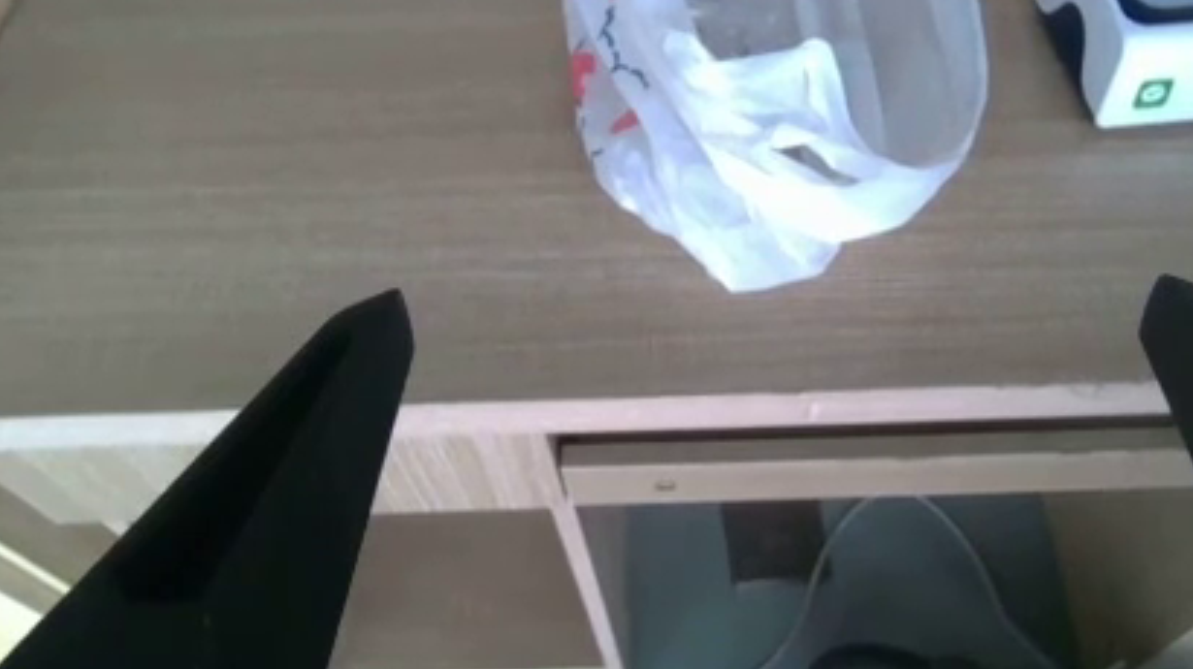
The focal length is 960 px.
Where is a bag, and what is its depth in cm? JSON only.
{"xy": [778, 152], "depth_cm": 35.9}
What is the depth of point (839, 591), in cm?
107.0
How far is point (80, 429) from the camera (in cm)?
41.0
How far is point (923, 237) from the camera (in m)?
0.459
